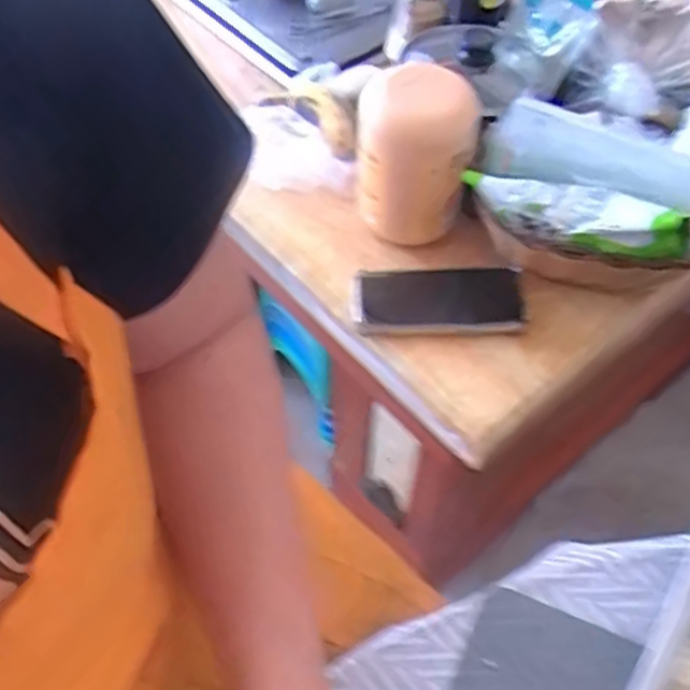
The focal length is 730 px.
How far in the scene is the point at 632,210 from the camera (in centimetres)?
59.3

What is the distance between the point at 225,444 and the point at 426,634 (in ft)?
0.59

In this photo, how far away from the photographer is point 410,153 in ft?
2.22

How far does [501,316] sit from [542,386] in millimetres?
88

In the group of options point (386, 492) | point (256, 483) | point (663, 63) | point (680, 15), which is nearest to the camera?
point (256, 483)

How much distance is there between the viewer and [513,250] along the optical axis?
2.292ft

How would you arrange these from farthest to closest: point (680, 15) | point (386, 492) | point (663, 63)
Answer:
point (386, 492)
point (663, 63)
point (680, 15)

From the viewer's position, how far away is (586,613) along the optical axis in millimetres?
425

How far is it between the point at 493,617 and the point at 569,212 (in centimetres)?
34.3

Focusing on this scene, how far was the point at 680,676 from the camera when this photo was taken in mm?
356

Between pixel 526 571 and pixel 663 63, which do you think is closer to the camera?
pixel 526 571

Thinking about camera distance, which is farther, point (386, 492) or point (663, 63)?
point (386, 492)

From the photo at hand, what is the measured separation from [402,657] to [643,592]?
14.6 cm

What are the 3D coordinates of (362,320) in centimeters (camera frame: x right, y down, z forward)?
(1.7, -2.3, 71.0)

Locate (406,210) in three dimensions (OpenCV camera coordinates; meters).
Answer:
(0.059, -0.129, 0.703)

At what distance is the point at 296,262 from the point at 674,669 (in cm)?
51.6

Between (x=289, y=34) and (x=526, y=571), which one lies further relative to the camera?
(x=289, y=34)

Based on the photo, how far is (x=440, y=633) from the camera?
420 millimetres

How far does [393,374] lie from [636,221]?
0.25 m

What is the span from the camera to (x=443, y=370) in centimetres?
67.9

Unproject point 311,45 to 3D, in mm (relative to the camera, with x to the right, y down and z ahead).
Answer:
(-47, -414, 1022)

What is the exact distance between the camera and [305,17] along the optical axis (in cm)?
103.1

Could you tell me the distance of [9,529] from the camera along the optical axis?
0.719 feet
